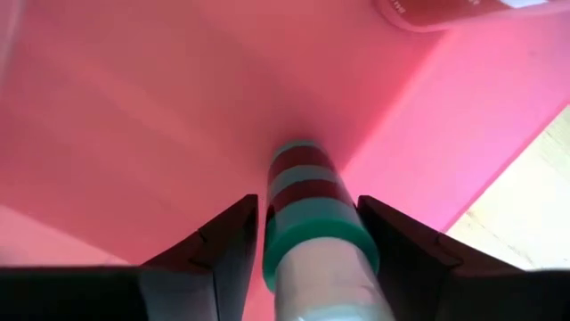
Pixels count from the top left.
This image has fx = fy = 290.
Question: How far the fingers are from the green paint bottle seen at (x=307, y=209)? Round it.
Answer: 3 cm

